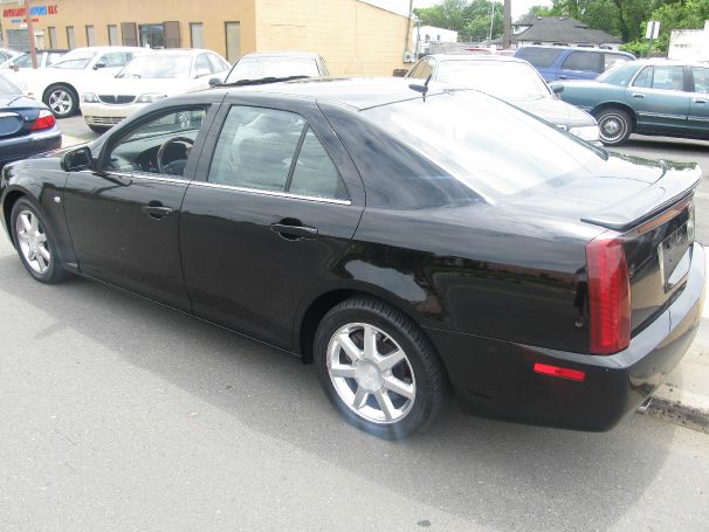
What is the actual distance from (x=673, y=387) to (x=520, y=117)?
5.41 ft

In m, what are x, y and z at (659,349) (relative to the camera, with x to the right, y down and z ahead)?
(1.20, 0.33, 2.50)

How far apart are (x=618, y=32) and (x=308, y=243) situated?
61368 millimetres

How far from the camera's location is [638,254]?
237 centimetres

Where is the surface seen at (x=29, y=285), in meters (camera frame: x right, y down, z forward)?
(-2.51, 0.15, 4.90)

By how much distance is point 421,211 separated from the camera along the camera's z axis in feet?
8.74

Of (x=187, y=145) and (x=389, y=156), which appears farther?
(x=187, y=145)

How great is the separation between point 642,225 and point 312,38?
2461 centimetres

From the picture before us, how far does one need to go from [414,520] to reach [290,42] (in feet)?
77.7

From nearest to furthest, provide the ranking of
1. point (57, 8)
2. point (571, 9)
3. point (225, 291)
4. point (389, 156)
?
point (389, 156) → point (225, 291) → point (57, 8) → point (571, 9)

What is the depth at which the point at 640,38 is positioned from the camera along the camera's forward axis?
164 feet

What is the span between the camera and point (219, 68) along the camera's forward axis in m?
13.1

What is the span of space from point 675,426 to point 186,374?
2.58 m

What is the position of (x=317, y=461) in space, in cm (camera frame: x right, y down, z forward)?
(-17, 88, 286)

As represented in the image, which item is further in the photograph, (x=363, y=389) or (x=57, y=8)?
(x=57, y=8)

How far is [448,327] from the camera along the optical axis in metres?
2.56

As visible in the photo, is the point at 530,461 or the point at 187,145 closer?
the point at 530,461

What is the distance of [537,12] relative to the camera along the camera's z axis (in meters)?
79.5

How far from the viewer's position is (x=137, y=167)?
3.96 metres

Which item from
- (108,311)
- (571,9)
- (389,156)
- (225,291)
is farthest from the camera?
(571,9)

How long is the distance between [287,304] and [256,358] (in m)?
0.79

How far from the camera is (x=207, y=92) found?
357 cm

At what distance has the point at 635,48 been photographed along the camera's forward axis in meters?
39.7
